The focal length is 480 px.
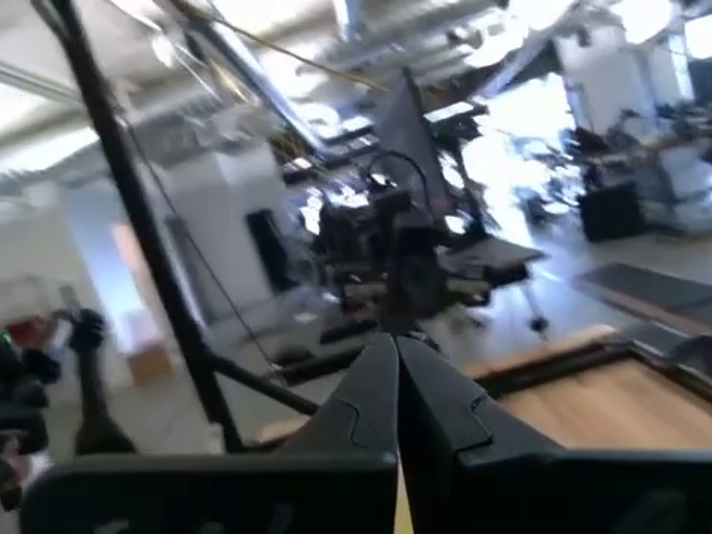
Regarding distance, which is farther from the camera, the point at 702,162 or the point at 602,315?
the point at 702,162

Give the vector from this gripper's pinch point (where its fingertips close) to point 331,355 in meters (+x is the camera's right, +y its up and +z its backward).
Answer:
(-0.071, -0.204, -1.108)

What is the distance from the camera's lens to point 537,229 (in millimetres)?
5411

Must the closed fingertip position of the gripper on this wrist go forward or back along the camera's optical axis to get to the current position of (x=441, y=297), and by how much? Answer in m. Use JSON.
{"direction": "forward", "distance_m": 0.463}

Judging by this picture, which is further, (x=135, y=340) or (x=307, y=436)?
(x=135, y=340)

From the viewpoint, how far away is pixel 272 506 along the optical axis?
0.036 m

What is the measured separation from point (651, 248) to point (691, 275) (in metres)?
0.967

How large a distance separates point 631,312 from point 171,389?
13.671 ft

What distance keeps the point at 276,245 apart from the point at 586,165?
3375mm

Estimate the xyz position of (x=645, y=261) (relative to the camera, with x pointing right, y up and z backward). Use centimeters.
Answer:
(239.6, 4.2, -398.3)

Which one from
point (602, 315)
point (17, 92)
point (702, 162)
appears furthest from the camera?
point (702, 162)

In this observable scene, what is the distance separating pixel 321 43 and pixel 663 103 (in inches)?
130.41

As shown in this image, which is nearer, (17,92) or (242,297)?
(17,92)

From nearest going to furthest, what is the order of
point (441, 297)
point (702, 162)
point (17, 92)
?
point (441, 297) < point (17, 92) < point (702, 162)

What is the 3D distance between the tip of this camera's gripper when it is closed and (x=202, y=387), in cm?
81.5

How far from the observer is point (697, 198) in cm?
447.9

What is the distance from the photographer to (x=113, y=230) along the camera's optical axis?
17.298ft

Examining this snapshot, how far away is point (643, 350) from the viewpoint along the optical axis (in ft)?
2.664

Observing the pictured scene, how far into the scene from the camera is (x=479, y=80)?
5317mm

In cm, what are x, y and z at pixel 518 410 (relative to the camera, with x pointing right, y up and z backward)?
(26.6, -23.5, -78.9)

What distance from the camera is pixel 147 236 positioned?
0.802 meters

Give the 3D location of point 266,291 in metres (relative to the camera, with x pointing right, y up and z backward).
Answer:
(-0.982, -0.269, -5.255)

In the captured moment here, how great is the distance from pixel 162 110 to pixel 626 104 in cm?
461.8

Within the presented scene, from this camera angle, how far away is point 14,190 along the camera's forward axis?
4.674 m

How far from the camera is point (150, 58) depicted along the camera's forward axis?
4180 mm

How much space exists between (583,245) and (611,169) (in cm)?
81.3

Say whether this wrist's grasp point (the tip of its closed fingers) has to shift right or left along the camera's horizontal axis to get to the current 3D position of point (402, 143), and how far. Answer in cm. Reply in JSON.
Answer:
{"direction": "right", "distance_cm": 12.2}
